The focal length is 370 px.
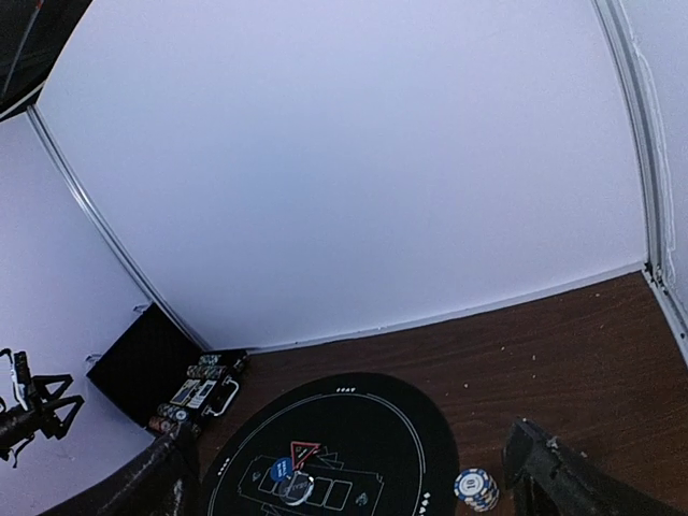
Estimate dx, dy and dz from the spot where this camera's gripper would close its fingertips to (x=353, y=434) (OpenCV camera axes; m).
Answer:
(0.004, 0.233, 0.446)

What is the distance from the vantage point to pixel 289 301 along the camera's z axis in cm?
79.8

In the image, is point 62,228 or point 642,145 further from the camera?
point 62,228

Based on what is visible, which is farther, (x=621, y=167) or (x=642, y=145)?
(x=621, y=167)

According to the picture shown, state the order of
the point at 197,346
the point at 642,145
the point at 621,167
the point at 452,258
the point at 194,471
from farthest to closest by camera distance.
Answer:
the point at 197,346 → the point at 452,258 → the point at 621,167 → the point at 642,145 → the point at 194,471

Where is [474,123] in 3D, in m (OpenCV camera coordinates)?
(0.179, -0.189, 0.479)

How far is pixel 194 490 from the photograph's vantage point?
8.3cm

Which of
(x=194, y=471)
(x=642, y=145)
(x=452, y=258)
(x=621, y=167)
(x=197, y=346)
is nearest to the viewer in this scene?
(x=194, y=471)

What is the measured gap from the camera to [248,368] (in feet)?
2.823

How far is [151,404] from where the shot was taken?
2.705ft

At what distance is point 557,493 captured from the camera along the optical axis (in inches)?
2.49

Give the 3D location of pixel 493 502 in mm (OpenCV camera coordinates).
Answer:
(166, 284, 330)

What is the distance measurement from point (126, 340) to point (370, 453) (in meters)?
0.717

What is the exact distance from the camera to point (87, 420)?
69.0cm

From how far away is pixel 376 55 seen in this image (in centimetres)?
46.2

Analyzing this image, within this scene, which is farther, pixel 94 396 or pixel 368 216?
pixel 94 396

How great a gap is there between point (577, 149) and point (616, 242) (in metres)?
0.183

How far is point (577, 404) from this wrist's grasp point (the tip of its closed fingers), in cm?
43.5

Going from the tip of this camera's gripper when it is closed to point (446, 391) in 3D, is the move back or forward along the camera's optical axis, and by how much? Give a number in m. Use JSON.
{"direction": "forward", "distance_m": 0.432}

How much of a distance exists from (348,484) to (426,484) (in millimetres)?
119

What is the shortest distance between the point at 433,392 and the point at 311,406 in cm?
24.0

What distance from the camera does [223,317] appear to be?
91.6cm

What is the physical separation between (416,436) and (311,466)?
0.588ft

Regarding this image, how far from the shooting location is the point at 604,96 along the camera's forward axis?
0.390 meters

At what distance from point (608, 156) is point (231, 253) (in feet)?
2.421

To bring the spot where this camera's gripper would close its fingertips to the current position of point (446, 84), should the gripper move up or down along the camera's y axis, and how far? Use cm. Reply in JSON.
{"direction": "up", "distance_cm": 29.2}

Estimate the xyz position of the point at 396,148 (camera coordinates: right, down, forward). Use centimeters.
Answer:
(7.1, -16.2, 53.7)
